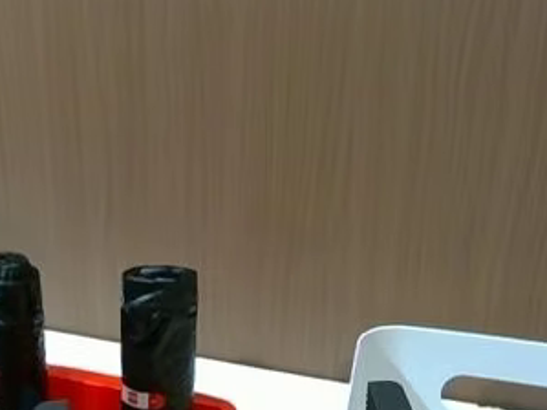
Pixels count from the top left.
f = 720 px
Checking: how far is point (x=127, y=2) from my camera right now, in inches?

22.0 in or so.

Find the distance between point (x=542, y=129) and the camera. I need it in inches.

20.4 in, roughly.

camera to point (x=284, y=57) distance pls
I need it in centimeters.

Roughly 54.5 cm.

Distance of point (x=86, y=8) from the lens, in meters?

0.567 m or so.

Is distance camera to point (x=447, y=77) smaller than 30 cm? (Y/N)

N.

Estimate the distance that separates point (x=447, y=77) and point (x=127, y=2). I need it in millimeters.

Roughly 251 mm.

